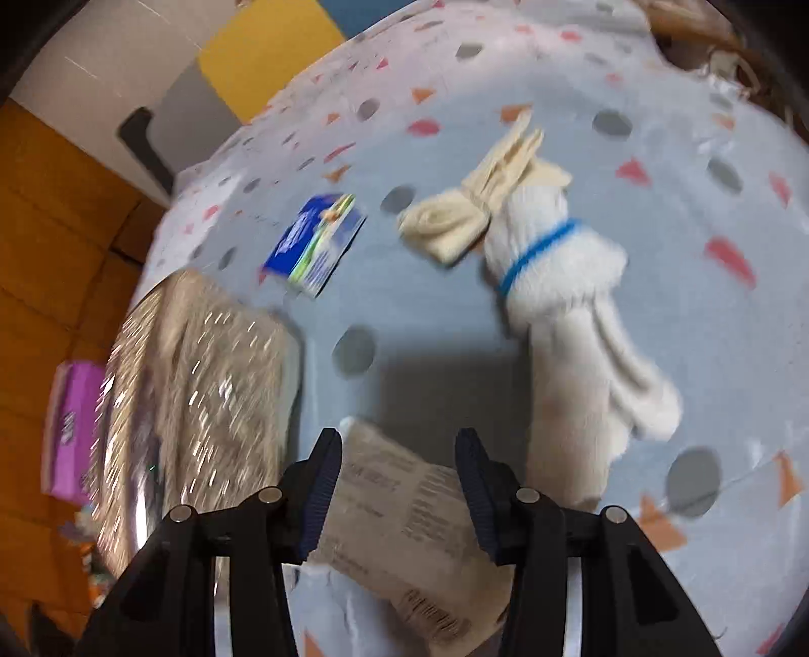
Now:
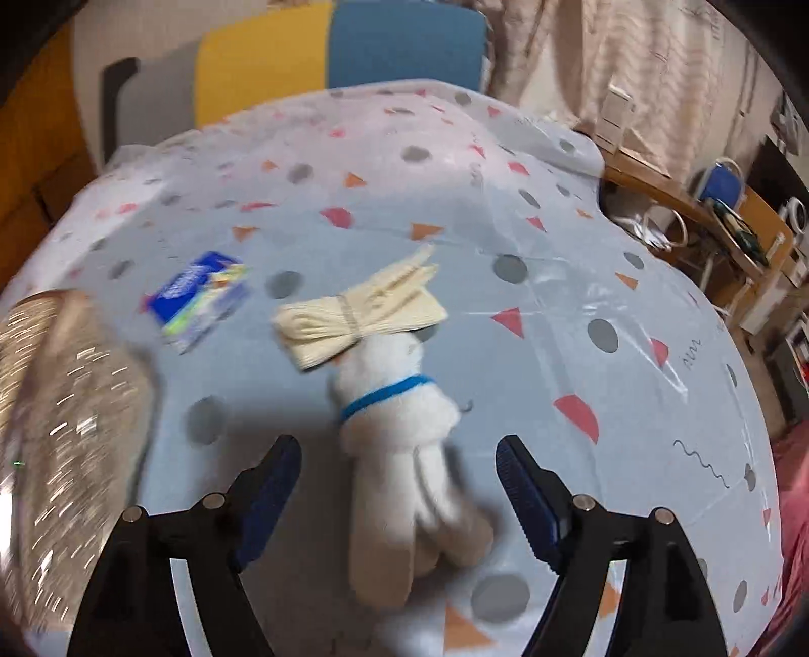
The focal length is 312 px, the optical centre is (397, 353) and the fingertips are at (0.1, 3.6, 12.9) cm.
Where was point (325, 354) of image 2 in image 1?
[463, 243]
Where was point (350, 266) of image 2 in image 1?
[453, 163]
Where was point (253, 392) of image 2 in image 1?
[399, 305]
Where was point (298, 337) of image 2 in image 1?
[432, 230]
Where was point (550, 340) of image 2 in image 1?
[679, 185]
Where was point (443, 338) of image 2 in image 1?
[574, 201]
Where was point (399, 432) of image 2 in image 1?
[569, 282]
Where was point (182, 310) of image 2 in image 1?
[303, 256]
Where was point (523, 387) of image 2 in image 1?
[669, 236]
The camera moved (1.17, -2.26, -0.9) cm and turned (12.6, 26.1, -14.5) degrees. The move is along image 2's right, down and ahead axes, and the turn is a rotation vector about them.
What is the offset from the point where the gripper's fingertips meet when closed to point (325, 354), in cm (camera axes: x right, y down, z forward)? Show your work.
Match in image 1: (463, 243)
Lens distortion: too large to triangulate
Depth ≈ 17.9 cm
Right of the camera = (x − centre x) × depth ÷ focal length = (325 − 397) × 17.9 ÷ 312 = -4.1 cm
Down from the camera = (y − centre y) × depth ÷ focal length = (354 − 353) × 17.9 ÷ 312 = 0.1 cm
Offset = (right, down, depth) − fingertips = (-4.1, 0.1, 17.9) − (0.1, 3.6, 12.9) = (-4.2, -3.5, 5.0) cm
Between the fingers? no
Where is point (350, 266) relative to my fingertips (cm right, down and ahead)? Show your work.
Match in image 1: (453, 163)
Lens distortion: too large to triangulate
Depth ≈ 23.8 cm
Right of the camera ≈ -3.7 cm
Down from the camera ≈ -6.9 cm
Offset = (right, down, depth) − fingertips = (-3.7, -6.9, 23.8) − (0.1, 3.6, 12.9) = (-3.8, -10.5, 10.9) cm
Between the fingers? no
